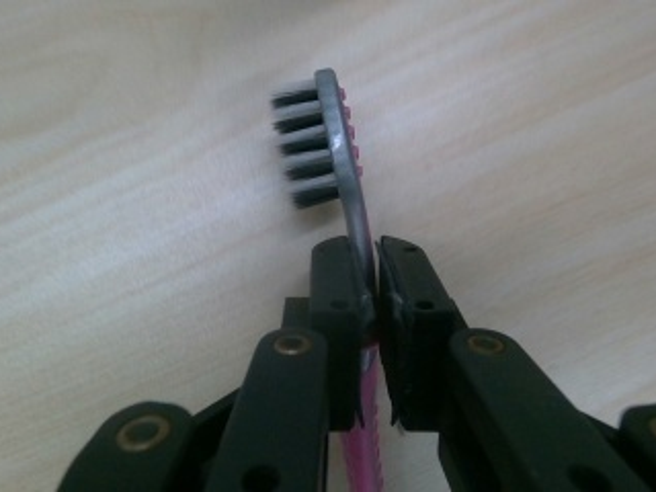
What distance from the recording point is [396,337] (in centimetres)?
8.3

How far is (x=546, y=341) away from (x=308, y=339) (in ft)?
0.301

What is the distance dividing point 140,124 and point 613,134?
14.1cm

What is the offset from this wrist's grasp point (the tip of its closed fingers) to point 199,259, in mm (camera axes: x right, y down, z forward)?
(-44, -4, 10)

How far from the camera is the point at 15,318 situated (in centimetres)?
11.9

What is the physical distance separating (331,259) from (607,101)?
0.106 m

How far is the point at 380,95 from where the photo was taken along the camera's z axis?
130mm

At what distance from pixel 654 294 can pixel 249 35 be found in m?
0.144

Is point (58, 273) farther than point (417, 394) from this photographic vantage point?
Yes

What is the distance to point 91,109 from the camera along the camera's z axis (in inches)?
4.81

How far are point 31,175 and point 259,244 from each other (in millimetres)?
65

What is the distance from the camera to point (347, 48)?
13.0 cm

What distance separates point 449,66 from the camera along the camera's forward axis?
0.435 feet

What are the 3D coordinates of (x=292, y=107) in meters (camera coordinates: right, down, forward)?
(-0.008, -0.031, 0.098)

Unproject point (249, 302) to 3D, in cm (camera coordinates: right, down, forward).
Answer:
(-2.2, 1.6, 12.5)

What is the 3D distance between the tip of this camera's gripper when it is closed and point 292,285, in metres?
0.022

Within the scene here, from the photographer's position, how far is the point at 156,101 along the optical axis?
0.124 m

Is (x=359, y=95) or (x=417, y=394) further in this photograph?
(x=359, y=95)

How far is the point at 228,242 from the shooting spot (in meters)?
0.125

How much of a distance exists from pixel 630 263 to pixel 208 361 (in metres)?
0.129

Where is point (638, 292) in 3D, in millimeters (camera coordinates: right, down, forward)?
(95, 14, 136)

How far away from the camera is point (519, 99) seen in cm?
13.5

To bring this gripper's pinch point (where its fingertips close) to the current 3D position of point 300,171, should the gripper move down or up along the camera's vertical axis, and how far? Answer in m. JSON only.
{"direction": "up", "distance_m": 0.024}

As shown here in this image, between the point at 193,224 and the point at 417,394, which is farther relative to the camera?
the point at 193,224

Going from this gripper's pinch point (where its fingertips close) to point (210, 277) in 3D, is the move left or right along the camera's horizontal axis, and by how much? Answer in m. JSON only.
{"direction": "left", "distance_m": 0.041}
